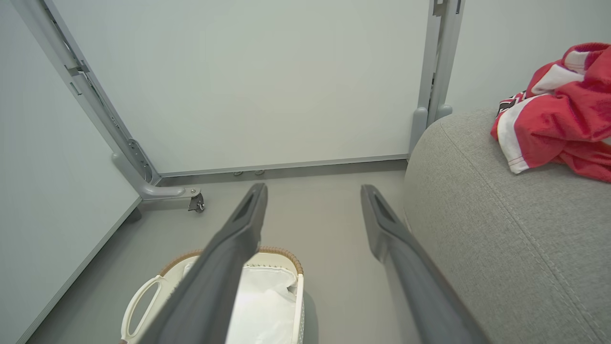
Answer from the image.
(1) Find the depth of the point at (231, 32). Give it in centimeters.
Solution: ~60.2cm
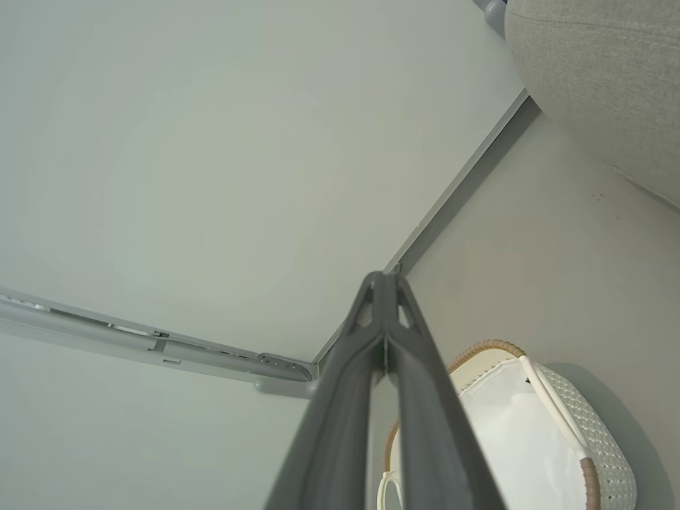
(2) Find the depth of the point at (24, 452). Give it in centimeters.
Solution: ~58.4cm
